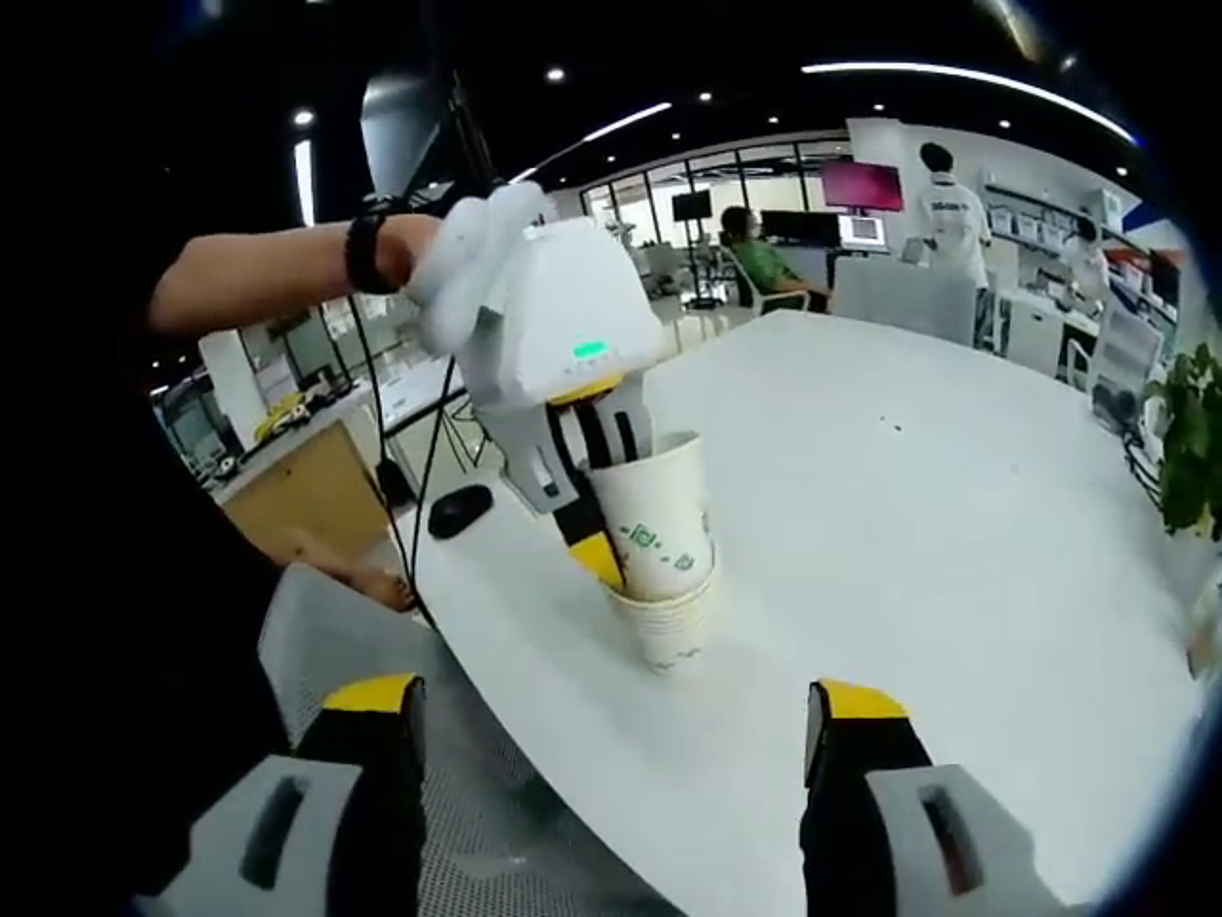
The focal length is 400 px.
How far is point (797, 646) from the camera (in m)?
0.280
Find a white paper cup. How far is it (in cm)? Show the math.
Position in the image: (652, 497)
Opposite edges: (609, 534), (706, 504)
Span in pixels = √((706 − 609)² + (534 − 504)²) = 102 px
Actual span ≈ 5.5 cm
Depth = focal length × actual span ÷ span in pixels = 400 × 5.5 ÷ 102 = 21.6 cm
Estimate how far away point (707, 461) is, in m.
0.512
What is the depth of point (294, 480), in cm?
141.4
